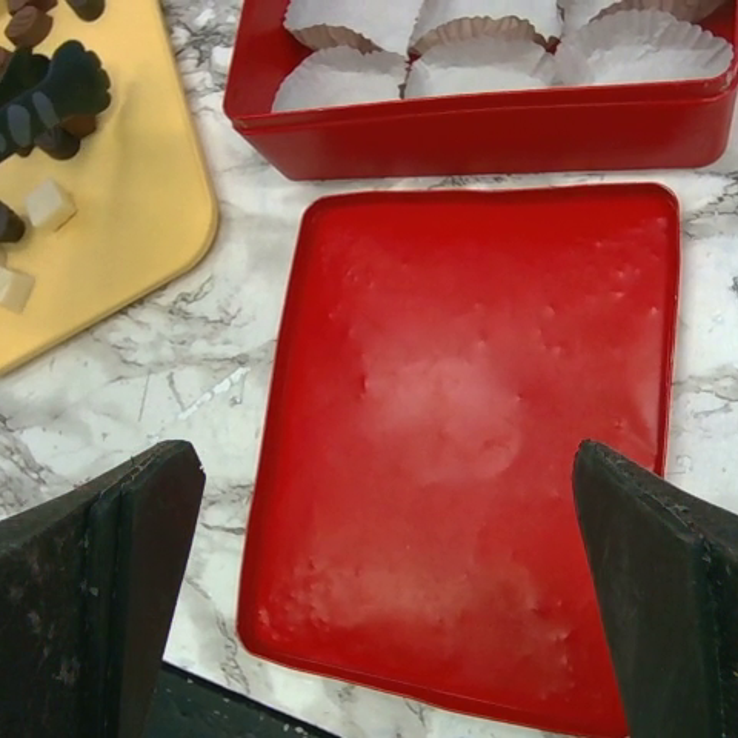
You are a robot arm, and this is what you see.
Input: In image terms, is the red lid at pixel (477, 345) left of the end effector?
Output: No
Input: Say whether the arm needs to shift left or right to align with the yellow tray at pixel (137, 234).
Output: Left
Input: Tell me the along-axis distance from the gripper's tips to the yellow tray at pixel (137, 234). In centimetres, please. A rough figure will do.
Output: 27 centimetres
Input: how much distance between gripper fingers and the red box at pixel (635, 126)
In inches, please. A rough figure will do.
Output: 9 inches
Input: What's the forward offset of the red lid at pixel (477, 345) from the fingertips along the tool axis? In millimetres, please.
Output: 146 millimetres
